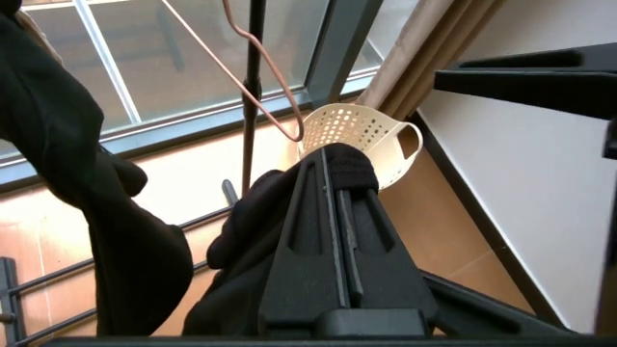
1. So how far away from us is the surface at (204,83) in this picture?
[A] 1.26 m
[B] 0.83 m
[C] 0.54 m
[A] 1.26 m
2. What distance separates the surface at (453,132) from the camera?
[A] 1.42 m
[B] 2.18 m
[A] 1.42 m
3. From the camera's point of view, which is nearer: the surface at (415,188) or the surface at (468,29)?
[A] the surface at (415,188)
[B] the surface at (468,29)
[B] the surface at (468,29)
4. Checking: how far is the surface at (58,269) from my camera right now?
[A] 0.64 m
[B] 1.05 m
[B] 1.05 m
